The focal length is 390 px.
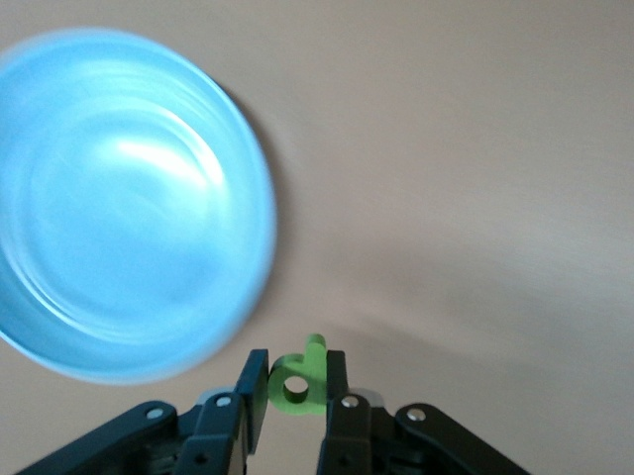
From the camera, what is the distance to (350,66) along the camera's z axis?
22.6 centimetres

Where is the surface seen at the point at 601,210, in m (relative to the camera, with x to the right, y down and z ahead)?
(0.167, -0.019, 0.226)

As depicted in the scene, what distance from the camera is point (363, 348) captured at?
24.1cm

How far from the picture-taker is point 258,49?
8.98 inches

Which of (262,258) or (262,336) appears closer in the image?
(262,258)

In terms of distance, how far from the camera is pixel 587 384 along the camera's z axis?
0.773ft

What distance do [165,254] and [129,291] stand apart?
3.5cm

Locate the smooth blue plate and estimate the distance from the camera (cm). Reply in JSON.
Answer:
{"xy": [120, 208], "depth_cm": 23.8}

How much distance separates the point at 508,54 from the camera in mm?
220

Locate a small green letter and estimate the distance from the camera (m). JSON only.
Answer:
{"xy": [299, 374], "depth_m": 0.148}

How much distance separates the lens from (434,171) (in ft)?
0.75

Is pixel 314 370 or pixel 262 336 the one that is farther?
pixel 262 336

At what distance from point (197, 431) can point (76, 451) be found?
0.094 feet

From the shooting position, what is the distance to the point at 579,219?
0.744ft

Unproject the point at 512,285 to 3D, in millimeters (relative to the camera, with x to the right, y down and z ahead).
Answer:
(117, 27, 232)

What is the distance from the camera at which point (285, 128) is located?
23.1 cm

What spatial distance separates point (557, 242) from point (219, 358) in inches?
8.69

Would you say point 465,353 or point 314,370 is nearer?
point 314,370

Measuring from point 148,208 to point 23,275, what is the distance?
0.300ft
